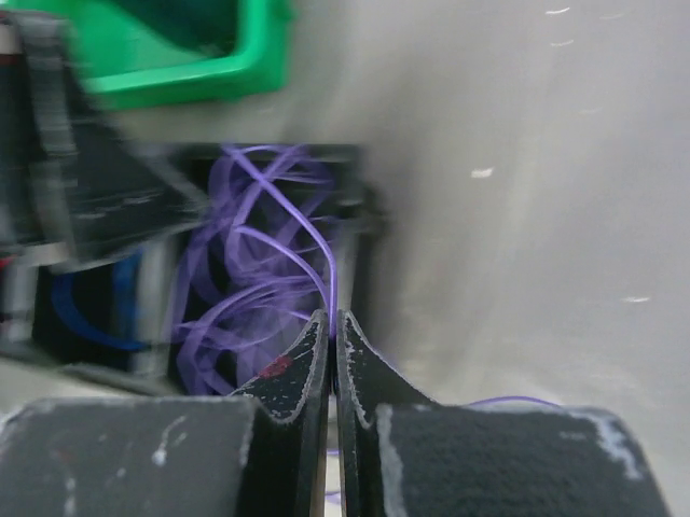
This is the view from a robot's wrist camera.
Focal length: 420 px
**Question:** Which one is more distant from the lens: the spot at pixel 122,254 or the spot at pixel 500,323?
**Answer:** The spot at pixel 500,323

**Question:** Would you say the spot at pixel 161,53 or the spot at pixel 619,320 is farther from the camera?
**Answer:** The spot at pixel 161,53

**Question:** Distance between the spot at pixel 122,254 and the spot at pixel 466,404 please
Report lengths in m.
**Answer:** 0.214 metres

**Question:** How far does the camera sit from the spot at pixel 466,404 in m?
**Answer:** 0.263 metres

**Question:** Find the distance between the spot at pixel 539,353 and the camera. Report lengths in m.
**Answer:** 0.250 metres

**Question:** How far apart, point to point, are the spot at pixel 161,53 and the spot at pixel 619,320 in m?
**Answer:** 0.396 metres

